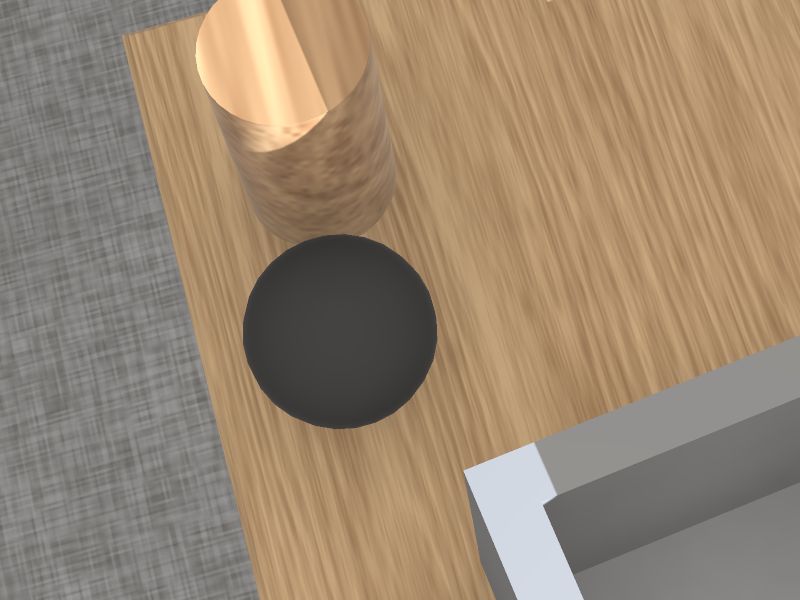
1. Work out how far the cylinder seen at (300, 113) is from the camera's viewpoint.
378 mm.
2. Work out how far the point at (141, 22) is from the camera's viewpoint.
1389 mm.
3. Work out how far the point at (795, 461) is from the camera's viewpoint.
385 mm.
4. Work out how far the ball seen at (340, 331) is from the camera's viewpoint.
386 mm.
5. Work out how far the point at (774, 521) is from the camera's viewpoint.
403 mm.
